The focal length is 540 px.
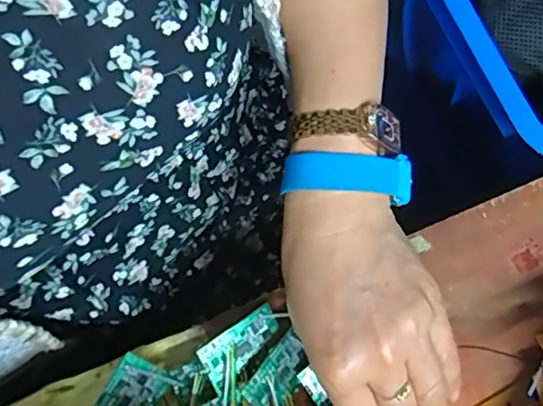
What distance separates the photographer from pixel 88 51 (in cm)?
21.9

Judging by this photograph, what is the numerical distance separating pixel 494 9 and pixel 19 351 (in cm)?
41.0

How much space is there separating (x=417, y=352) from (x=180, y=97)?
6.46 inches

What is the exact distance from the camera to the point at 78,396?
365 mm

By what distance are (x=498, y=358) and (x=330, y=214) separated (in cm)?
14.0

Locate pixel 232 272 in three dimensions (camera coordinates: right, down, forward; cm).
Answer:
(-2.4, 5.0, 44.6)

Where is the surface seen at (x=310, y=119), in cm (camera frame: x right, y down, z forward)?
(2.2, -4.5, 29.4)

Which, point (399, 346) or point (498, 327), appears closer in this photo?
point (399, 346)

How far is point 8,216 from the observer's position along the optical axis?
234mm

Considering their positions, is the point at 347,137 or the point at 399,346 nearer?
the point at 399,346

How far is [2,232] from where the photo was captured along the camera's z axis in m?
0.236

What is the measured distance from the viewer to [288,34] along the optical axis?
320 mm

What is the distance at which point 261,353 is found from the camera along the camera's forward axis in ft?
1.087

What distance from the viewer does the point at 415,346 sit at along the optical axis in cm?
26.8

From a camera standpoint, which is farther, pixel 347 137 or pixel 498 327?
pixel 498 327

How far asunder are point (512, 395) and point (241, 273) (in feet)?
0.698

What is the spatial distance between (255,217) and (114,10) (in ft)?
0.831

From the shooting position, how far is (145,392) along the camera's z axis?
0.344 m

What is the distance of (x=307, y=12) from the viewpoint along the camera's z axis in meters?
0.311

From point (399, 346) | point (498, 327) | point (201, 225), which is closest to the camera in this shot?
point (399, 346)

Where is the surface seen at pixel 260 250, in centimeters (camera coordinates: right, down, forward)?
(-0.4, 3.4, 44.5)

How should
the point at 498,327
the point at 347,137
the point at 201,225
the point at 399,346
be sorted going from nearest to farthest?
the point at 399,346, the point at 347,137, the point at 498,327, the point at 201,225

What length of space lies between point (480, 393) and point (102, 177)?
9.25 inches
